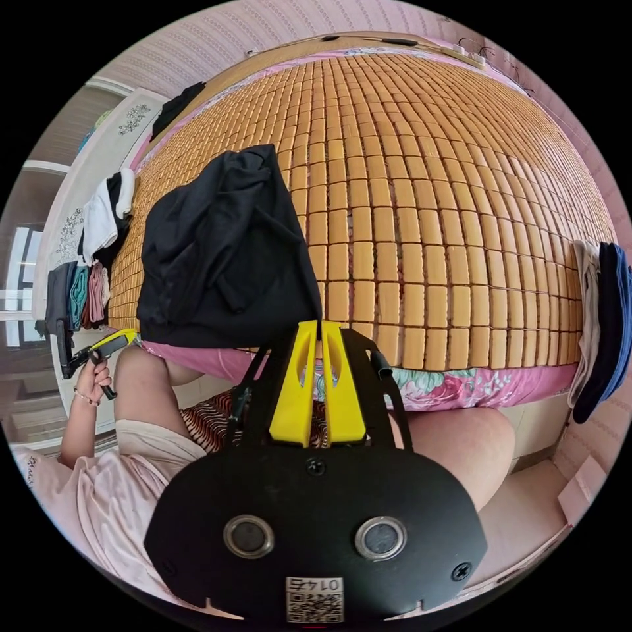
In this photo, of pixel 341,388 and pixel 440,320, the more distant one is pixel 440,320.
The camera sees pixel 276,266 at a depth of 189 millimeters.
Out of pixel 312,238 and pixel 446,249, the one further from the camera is pixel 312,238.
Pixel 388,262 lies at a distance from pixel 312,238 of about 87 millimeters.
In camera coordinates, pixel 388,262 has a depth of 170 millimeters.
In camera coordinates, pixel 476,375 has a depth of 146 millimeters.
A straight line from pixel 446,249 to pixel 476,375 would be 133 millimeters long.
